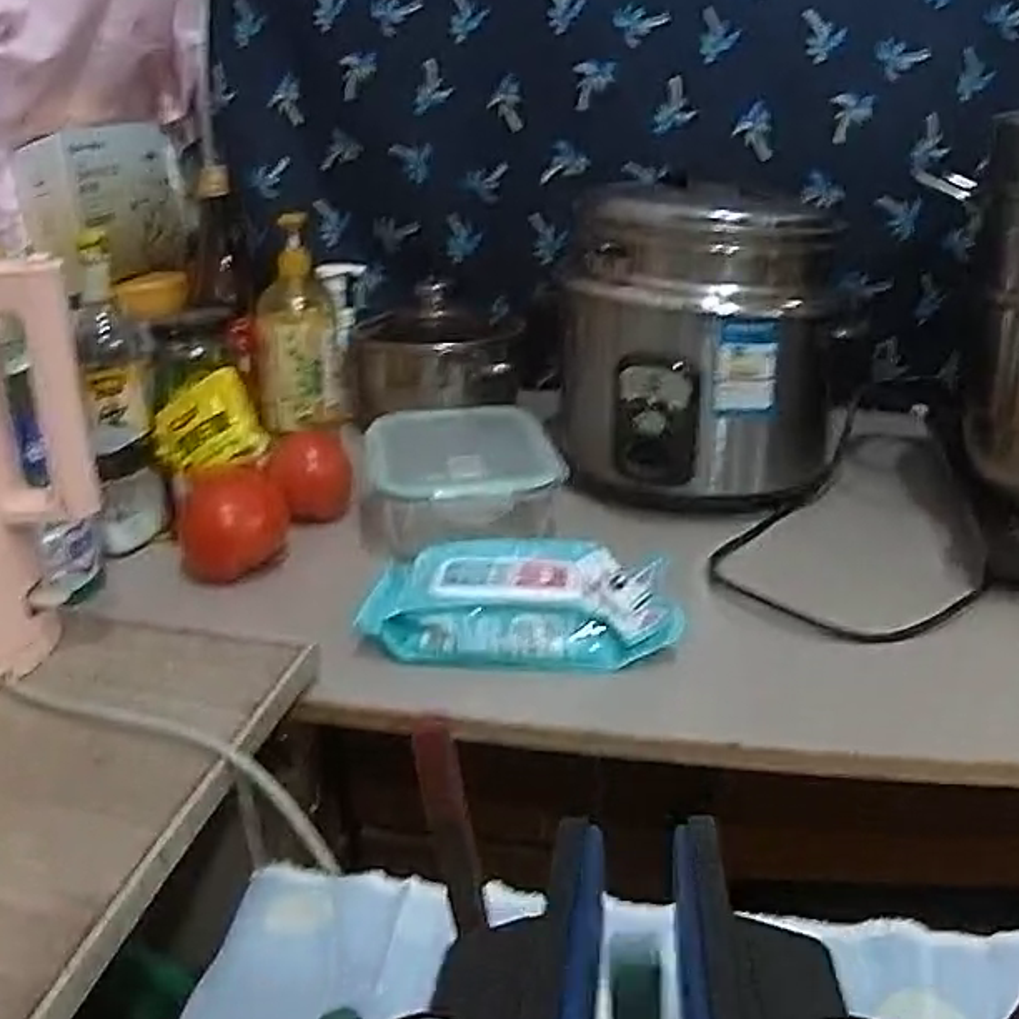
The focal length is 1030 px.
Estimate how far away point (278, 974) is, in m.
0.414
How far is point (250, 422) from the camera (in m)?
0.863
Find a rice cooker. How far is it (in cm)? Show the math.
Position in the image: (705, 322)
Opposite edges: (697, 507), (709, 187)
Size in the image = √((709 - 697)² + (507 - 187)²) = 320 px
Actual size ≈ 26.1 cm
Depth = focal length · actual size / size in the image = 1030 · 26.1 / 320 = 84.0 cm
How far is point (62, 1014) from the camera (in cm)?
34.0
